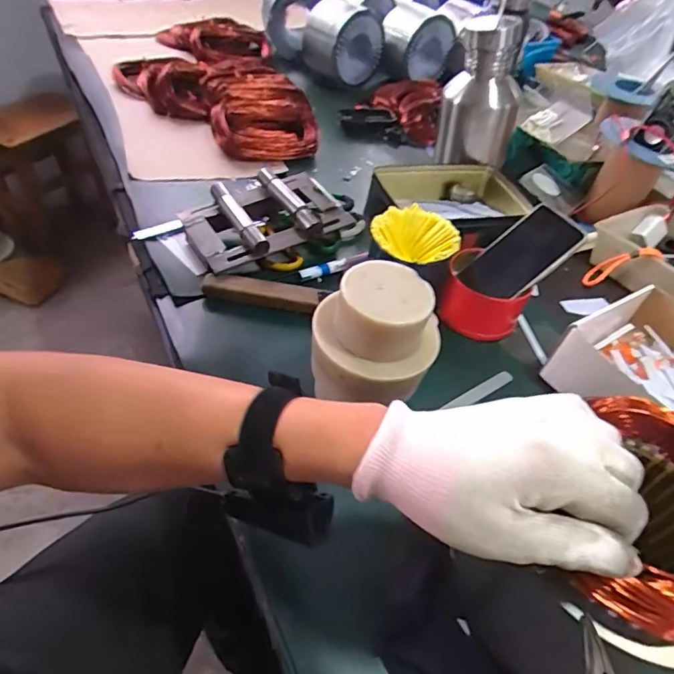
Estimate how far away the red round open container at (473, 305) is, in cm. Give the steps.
Edge pixels: (448, 264), (526, 303)
Real size ≈ 10.8 cm
Size in the image = √((526 - 448)² + (303 - 264)²) = 87 px
Focal length ≈ 490 px
Distance from the camera = focal length · real size / size in the image = 490 · 10.8 / 87 = 60.8 cm
